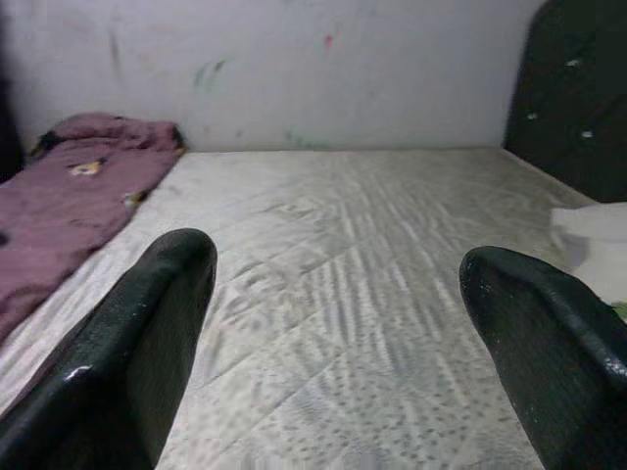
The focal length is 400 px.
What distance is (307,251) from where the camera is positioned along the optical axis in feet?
2.720

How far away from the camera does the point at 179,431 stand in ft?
1.532

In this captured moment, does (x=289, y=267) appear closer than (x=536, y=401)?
No

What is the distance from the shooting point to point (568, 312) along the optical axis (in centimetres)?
6.6

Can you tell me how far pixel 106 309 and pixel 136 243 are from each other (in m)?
0.868

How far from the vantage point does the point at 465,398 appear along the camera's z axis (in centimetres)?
51.0

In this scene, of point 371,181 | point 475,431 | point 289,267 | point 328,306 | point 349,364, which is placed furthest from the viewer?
point 371,181

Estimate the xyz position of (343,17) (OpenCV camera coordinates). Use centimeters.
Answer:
(8.5, -69.8, 128.3)

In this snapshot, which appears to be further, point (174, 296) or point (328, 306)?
point (328, 306)

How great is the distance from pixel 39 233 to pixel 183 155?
2.040 feet

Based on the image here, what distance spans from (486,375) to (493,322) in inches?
20.42

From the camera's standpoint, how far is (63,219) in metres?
0.901

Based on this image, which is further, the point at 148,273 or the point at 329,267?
the point at 329,267

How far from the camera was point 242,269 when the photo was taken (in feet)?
2.524

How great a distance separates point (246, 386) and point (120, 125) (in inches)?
44.08

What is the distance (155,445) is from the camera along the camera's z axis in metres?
0.073

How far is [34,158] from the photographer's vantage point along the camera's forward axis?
1.330 m

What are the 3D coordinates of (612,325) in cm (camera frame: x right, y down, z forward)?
(4.7, 1.4, 6.4)

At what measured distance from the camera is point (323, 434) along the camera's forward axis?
1.524 feet

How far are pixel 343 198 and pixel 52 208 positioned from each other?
71.5 centimetres

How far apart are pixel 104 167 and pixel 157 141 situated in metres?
0.196

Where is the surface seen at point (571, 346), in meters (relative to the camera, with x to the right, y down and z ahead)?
(0.041, 0.018, 0.064)

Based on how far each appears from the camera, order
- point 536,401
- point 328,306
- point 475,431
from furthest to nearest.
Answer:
point 328,306 → point 475,431 → point 536,401
